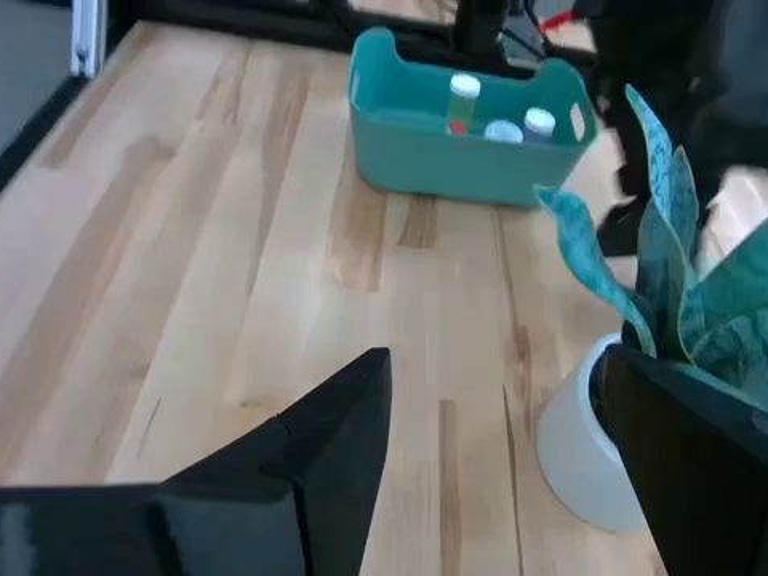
The white cap at column 464, row 82 is the target. How far do I shift sideways and vertically to align?
A. left: 6 millimeters, up: 60 millimeters
B. left: 6 millimeters, down: 60 millimeters
Answer:
A
In this picture, how far from the camera is the white cap at column 464, row 82?
A. 161 millimeters
B. 274 millimeters
C. 466 millimeters
Answer:
C
